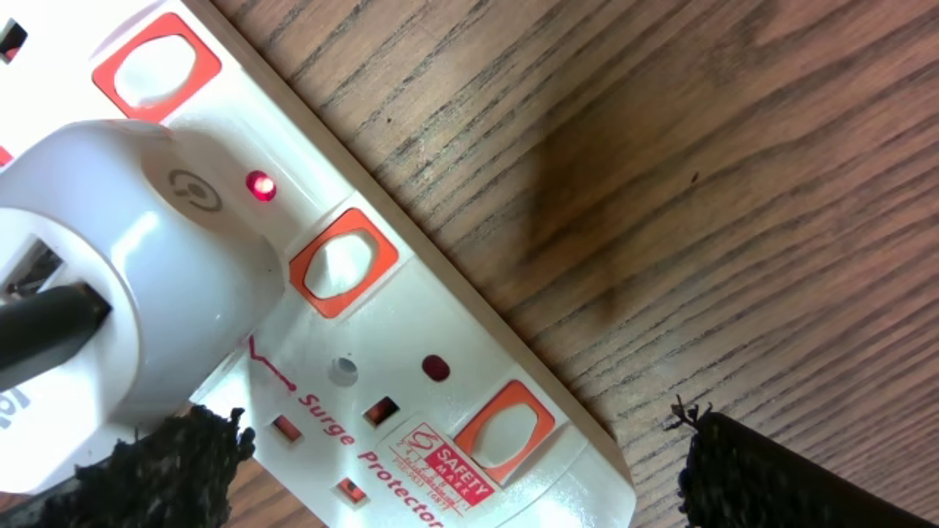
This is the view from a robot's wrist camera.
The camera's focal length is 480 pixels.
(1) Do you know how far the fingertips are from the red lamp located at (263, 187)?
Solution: 6.7cm
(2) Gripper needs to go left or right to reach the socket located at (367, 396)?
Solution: Left
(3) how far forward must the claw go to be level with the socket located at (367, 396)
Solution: 1.5cm
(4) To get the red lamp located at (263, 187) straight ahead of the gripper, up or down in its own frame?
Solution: Up
